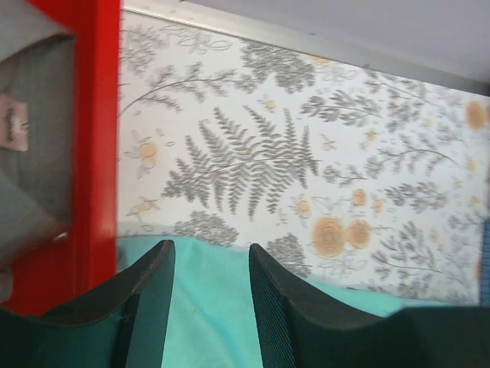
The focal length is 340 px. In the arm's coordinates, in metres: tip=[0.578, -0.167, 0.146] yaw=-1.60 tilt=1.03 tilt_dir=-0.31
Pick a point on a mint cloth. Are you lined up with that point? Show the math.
Mint cloth: pixel (212, 365)
Where the gripper would land, going straight down: (145, 244)
Error right in the image ≈ 0.059 m
Error up in the image ≈ -0.101 m
Image right, in the arm's axes = (cos(yaw), sin(yaw)) = (cos(-1.60), sin(-1.60)) = (-0.029, -1.000)
Image up, in the arm's axes = (-sin(yaw), cos(yaw)) = (1.000, -0.029)
Move = error right × image right + error up × image up = 0.059 × (-0.029, -1.000) + (-0.101) × (1.000, -0.029) = (-0.103, -0.056) m
Target = tip + move = (0.578, -0.167) + (-0.103, -0.056) = (0.475, -0.223) m
Distance to move = √((-0.103)² + (-0.056)²) = 0.117 m
Lined up (within 0.02 m)? 0.117 ≥ 0.02, so no
